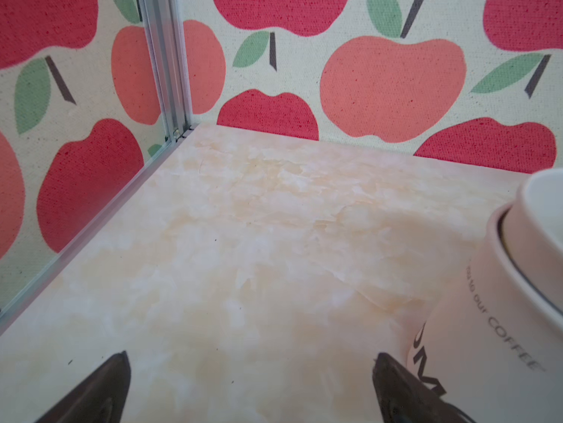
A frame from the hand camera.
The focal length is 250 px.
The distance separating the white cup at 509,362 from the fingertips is 100 mm.
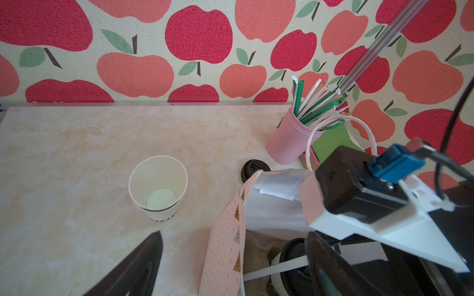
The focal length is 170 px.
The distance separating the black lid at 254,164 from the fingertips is 374 mm.
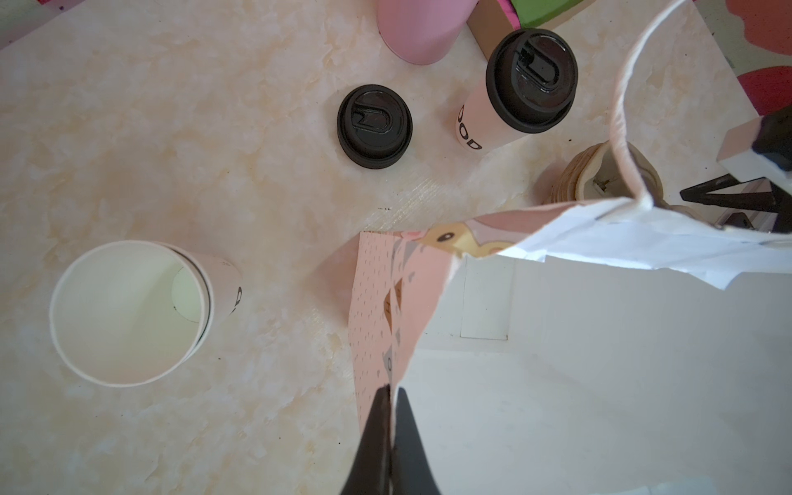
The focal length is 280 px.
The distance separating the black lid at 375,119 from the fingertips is 286 mm.
